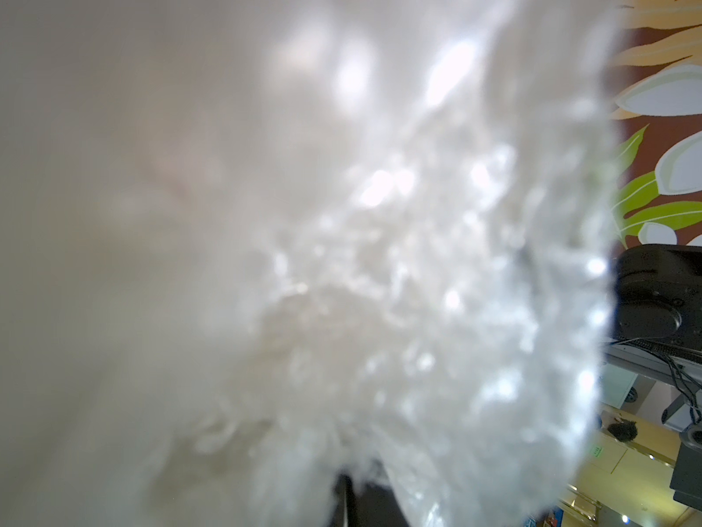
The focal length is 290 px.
### What's the depth to the spot at pixel column 371, row 414?
a. 0.033 m
b. 0.098 m
c. 0.057 m
d. 0.019 m
b

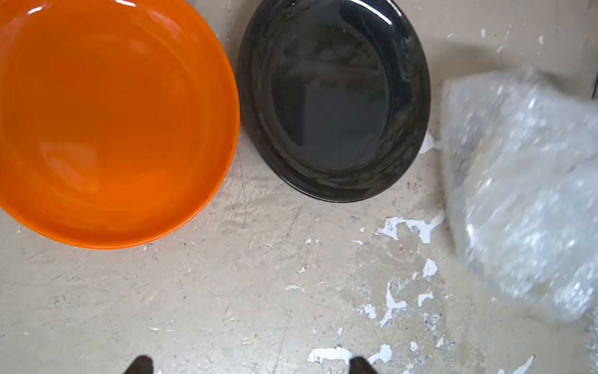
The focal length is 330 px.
### What's the depth to the spot at pixel column 198, row 359?
a. 0.295 m
b. 0.208 m
b

